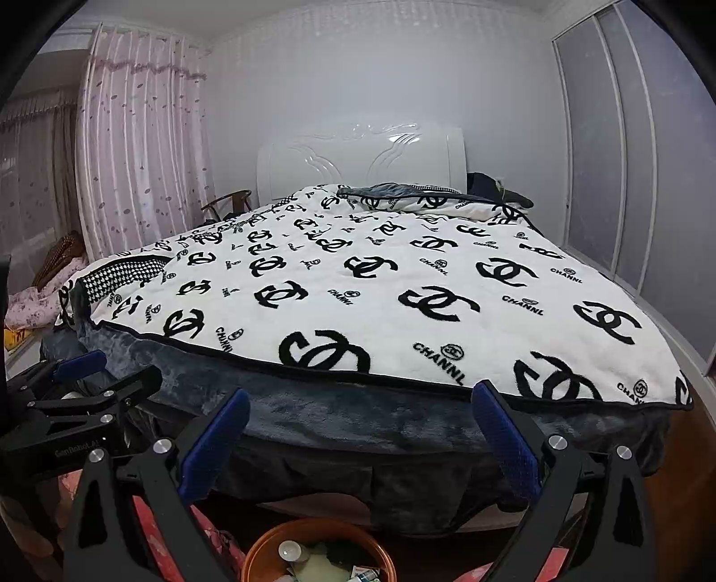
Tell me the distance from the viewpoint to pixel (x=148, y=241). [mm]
approximately 1582 millimetres

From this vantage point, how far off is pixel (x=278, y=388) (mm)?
approximately 284 millimetres

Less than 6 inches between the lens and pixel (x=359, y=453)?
no

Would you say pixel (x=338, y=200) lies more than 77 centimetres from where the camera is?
yes

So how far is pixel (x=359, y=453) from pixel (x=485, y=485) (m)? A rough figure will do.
approximately 0.18 metres

